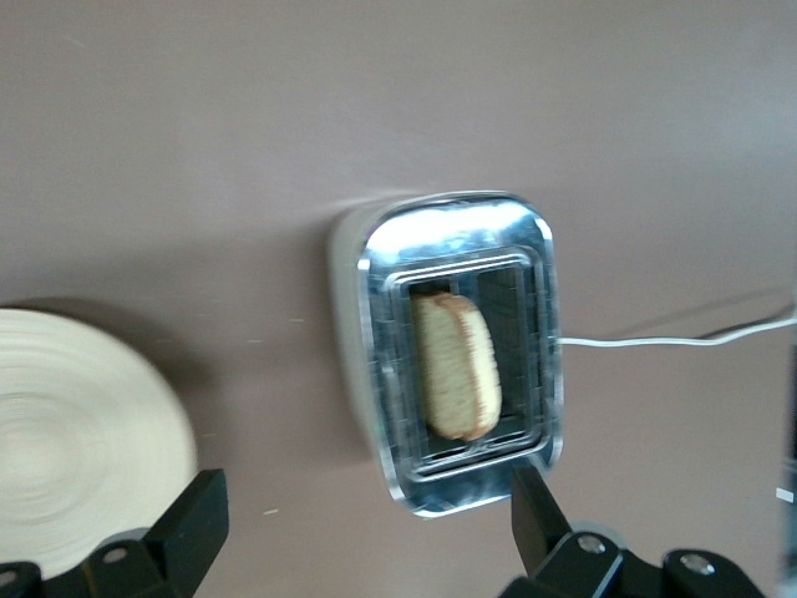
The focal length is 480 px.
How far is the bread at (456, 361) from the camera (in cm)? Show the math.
Actual size ~ 10.5 cm
Endpoints: (449, 293), (466, 439)
Size in pixels = sqrt((466 - 449)**2 + (439 - 293)**2) = 147 px
Depth = focal length * actual size / size in pixels = 480 * 10.5 / 147 = 34.3 cm
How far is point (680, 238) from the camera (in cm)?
60.8
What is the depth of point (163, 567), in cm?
11.2
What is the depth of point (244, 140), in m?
0.459
